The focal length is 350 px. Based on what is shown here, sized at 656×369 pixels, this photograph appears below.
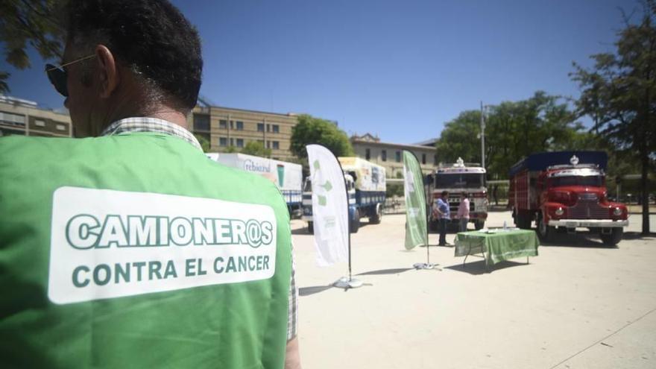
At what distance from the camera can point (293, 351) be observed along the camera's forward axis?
1.20 meters

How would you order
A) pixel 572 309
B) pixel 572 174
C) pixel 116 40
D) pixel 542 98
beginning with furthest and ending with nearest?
1. pixel 542 98
2. pixel 572 174
3. pixel 572 309
4. pixel 116 40

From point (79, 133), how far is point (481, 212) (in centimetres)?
1582

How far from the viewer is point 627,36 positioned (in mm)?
14281

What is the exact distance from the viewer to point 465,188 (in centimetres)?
1564

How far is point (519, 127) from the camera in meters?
36.1

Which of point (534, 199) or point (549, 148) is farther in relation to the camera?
point (549, 148)

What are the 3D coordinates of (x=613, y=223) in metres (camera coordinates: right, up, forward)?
(9.22, -1.25, 11.48)

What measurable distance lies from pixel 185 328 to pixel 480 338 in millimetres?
4555

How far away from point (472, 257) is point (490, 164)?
102 ft

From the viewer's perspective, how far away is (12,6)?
3.62 metres

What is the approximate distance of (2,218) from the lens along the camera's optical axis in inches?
23.8

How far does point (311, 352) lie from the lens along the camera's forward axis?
13.5ft

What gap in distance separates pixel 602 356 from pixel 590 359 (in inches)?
7.5

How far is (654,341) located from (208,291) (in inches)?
227

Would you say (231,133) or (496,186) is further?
(231,133)

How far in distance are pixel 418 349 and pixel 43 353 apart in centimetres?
420

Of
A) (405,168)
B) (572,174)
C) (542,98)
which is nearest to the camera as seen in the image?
(405,168)

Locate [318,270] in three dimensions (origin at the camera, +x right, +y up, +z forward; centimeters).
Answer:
(-23, -214, 877)

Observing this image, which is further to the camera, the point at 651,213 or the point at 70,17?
the point at 651,213

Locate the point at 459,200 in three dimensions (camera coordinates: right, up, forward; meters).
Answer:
(5.77, -0.72, 15.55)

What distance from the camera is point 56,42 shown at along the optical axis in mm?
3938

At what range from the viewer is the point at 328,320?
203 inches
